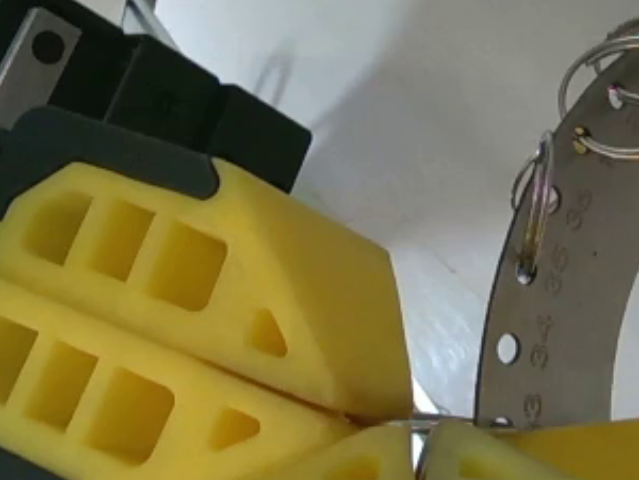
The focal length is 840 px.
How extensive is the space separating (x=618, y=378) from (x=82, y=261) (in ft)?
0.666

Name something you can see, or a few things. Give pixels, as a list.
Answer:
- keyring (552,278)

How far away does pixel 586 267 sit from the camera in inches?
4.94

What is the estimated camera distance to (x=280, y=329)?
10.6 cm

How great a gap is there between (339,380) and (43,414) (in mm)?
42

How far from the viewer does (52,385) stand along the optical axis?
4.59 inches

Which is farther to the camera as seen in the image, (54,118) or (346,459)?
(54,118)

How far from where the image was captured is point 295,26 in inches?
17.74

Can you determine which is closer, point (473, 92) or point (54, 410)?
point (54, 410)

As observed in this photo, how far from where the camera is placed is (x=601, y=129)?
0.394ft

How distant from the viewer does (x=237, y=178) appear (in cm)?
11.2

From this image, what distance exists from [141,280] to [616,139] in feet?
0.233

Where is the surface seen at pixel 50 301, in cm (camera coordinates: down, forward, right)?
(0.8, 11.8, -3.6)

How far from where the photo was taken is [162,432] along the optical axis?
10.6 centimetres

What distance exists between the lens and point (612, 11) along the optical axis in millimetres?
266

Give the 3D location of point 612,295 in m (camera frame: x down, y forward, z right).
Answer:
(0.009, 0.131, 0.047)

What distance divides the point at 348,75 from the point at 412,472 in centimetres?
34.1
